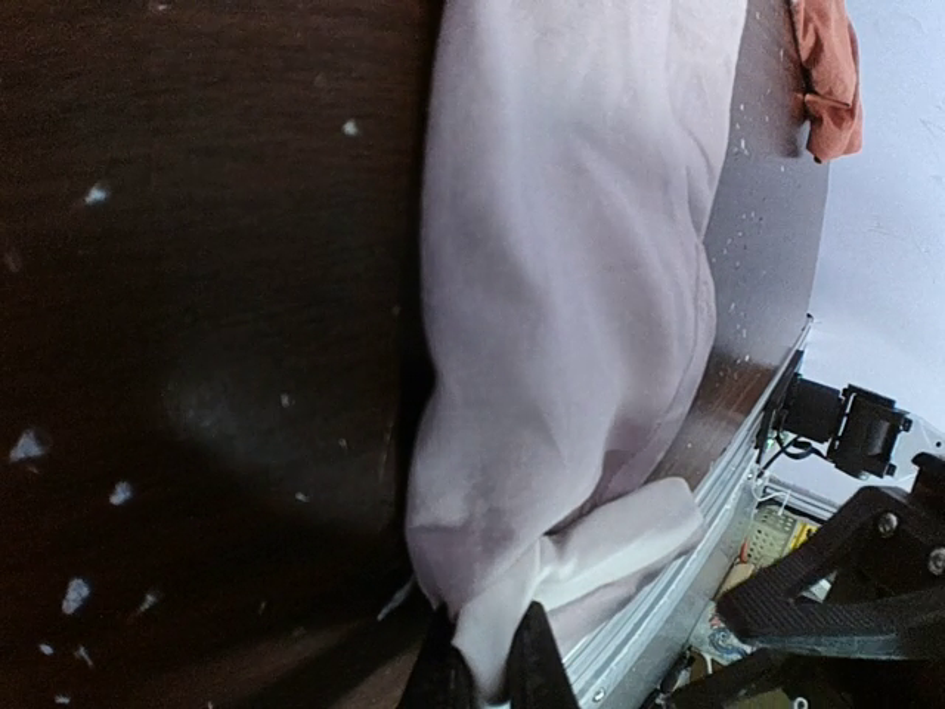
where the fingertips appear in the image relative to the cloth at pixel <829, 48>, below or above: below
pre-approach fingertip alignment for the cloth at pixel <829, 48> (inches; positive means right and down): (8.4, -7.1)
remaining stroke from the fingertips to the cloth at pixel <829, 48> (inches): 8.9
